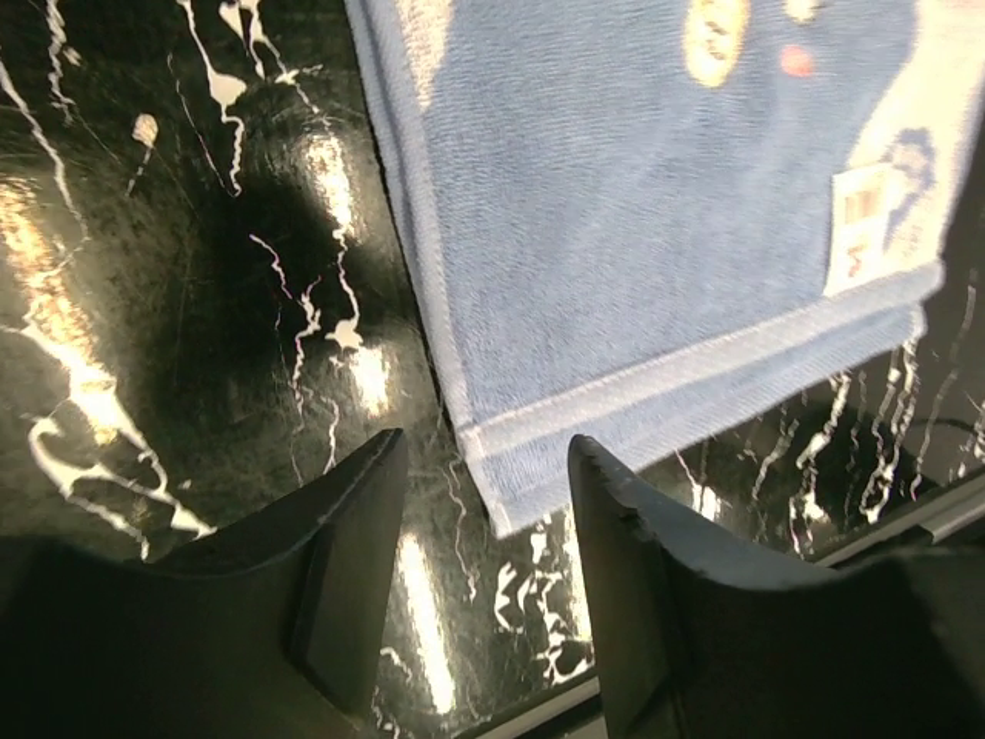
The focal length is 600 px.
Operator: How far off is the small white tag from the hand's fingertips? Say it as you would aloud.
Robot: twenty centimetres
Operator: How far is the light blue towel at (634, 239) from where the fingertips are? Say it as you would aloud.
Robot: nine centimetres
